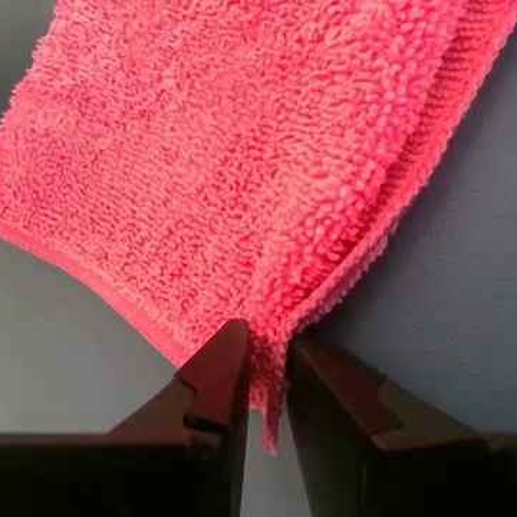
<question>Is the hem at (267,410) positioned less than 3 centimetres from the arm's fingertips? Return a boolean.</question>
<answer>True</answer>
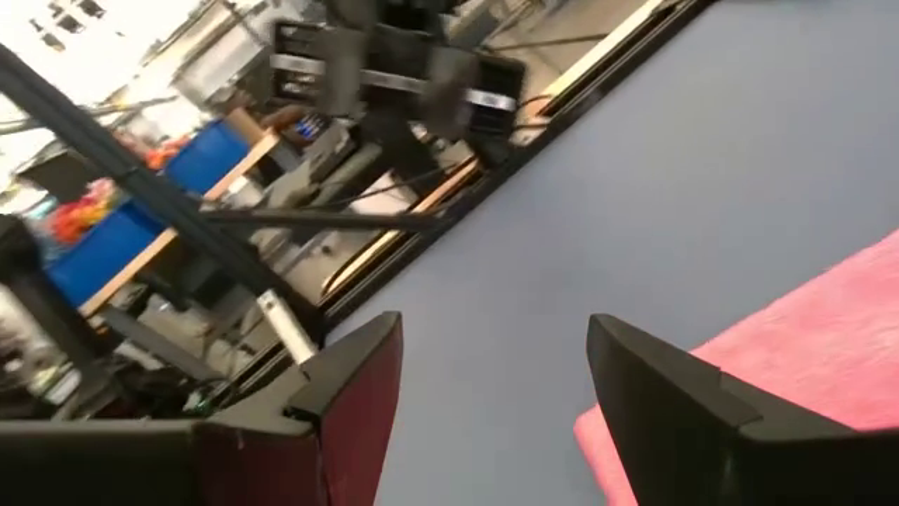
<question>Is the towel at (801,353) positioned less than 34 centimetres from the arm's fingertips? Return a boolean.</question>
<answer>True</answer>
